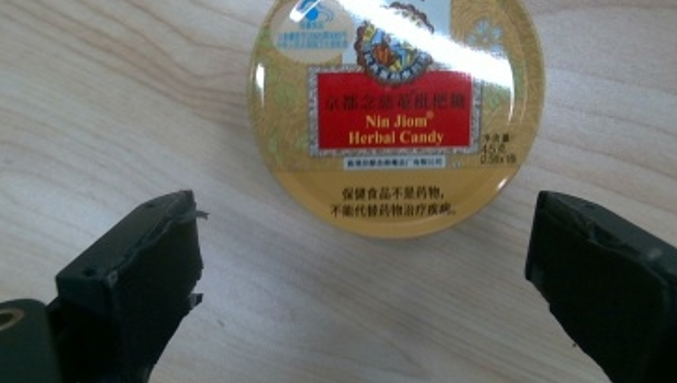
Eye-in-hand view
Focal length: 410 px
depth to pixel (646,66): 117 millimetres
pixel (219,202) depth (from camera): 123 millimetres
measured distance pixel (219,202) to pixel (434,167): 65 millimetres
